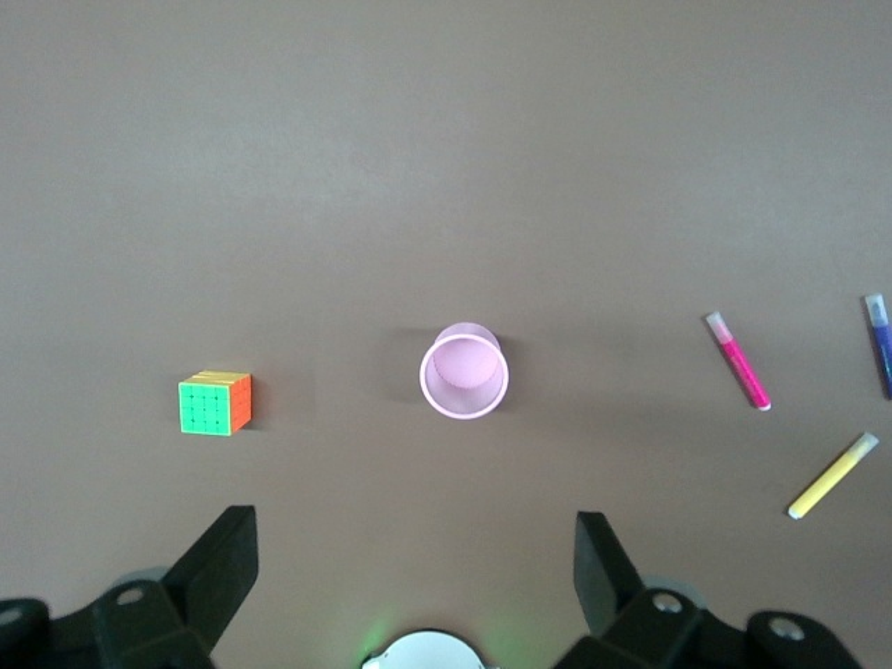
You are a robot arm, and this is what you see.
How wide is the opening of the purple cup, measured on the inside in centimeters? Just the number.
8.1
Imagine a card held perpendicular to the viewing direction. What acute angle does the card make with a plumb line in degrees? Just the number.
80
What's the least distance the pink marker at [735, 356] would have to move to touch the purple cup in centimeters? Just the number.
23.4
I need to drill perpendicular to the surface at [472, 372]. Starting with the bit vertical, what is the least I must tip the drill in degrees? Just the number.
5
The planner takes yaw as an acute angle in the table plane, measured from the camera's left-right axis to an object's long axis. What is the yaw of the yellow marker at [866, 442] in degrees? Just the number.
51
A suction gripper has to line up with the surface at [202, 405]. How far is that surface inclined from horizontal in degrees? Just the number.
1
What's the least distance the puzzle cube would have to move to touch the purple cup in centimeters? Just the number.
22.0
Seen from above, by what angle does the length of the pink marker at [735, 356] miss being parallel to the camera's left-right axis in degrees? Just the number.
57
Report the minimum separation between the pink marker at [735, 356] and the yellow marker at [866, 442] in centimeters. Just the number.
10.9
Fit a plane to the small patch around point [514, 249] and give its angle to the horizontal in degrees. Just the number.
0
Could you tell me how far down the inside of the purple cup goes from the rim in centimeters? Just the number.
9.0
